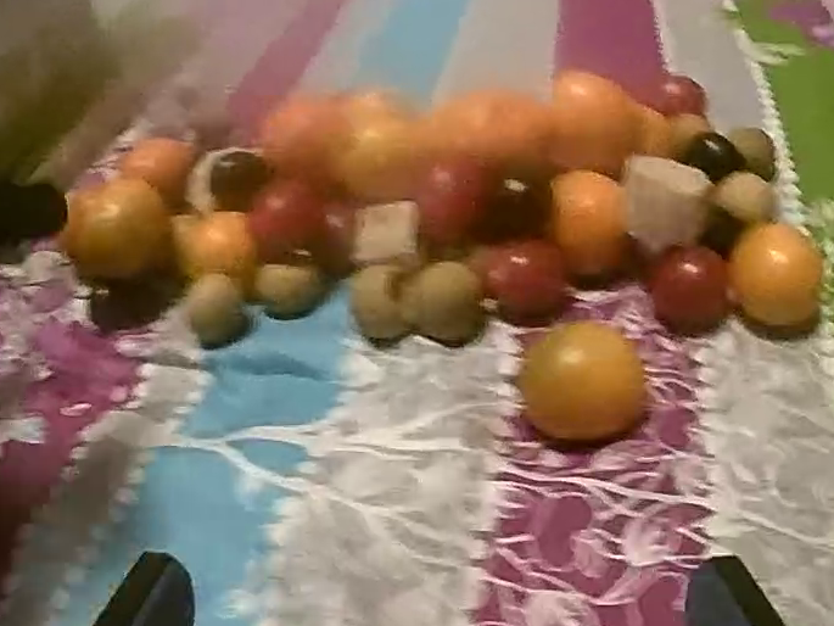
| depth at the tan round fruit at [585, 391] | 20.9 cm |
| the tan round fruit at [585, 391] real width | 3.7 cm |
